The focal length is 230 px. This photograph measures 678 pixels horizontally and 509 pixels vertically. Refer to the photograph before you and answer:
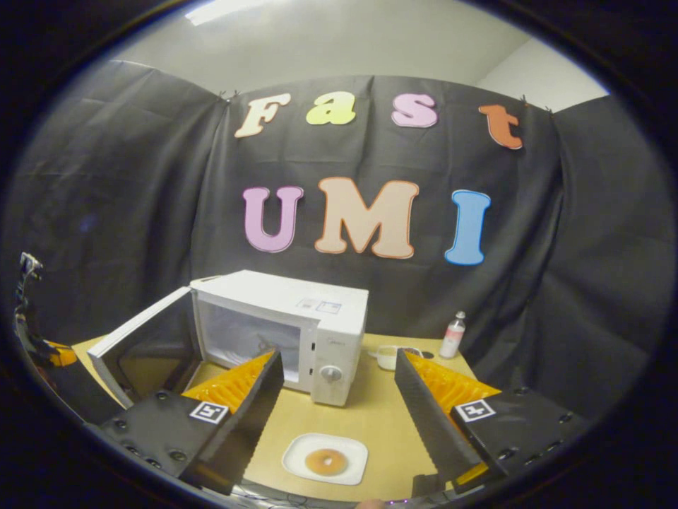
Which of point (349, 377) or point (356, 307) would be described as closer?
point (349, 377)

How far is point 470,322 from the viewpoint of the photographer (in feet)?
2.45

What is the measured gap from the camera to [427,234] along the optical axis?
29.73 inches

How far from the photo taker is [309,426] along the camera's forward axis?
342mm

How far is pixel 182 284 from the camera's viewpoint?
101.9 cm

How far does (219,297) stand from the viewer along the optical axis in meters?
0.46

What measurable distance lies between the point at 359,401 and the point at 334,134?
3.307 feet

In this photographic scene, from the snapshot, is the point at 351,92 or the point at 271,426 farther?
the point at 351,92

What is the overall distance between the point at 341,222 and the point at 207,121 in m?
1.04

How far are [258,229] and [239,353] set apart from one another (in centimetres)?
57.5

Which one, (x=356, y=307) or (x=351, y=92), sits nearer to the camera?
(x=356, y=307)

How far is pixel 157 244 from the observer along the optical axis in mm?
910

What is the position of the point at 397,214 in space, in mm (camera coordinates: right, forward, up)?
(207, 771, 160)

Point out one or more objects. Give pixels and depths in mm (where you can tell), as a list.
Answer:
- white cup [388,357]: 637 mm
- small bottle [452,336]: 635 mm
- wooden tabletop [382,417]: 384 mm
- white microwave oven [311,318]: 420 mm
- white plate [301,456]

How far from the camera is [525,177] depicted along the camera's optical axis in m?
0.61

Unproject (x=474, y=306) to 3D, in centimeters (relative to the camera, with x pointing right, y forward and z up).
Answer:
(51.9, 73.6, -22.2)

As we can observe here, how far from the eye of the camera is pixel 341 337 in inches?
14.84

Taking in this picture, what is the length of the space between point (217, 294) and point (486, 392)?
52.5 centimetres
